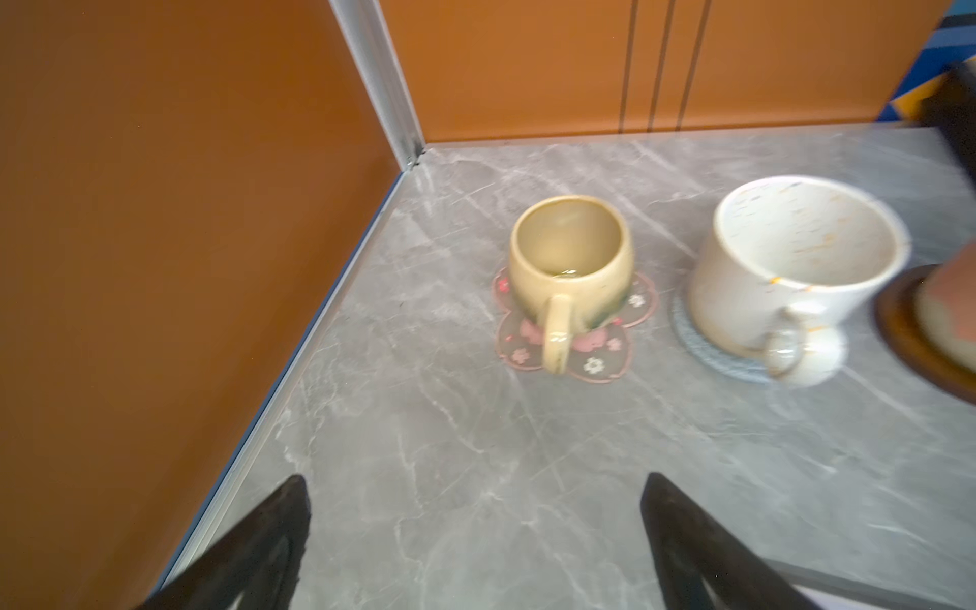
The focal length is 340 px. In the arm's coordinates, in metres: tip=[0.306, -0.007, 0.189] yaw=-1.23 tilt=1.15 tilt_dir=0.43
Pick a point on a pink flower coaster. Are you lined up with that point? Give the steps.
Pink flower coaster: pixel (591, 364)
Spot straight below the gripper: (525, 552)
Offset right in the image ≈ 0.070 m
Offset up in the image ≈ 0.122 m
Image right, in the arm's axes = (cos(yaw), sin(yaw)) = (cos(-1.23), sin(-1.23)) = (0.334, -0.942)
Image up, in the arm's axes = (-sin(yaw), cos(yaw)) = (0.942, 0.334)
Move = offset right · image right + offset up · image up = 0.070 · (0.334, -0.942) + 0.122 · (0.942, 0.334) = (0.138, -0.025) m
Goal = tip + move = (0.306, -0.007) + (0.138, -0.025) = (0.444, -0.032) m
Distance to move = √(0.138² + (-0.025)²) = 0.140 m
Lined up (within 0.02 m)? 0.140 ≥ 0.02, so no
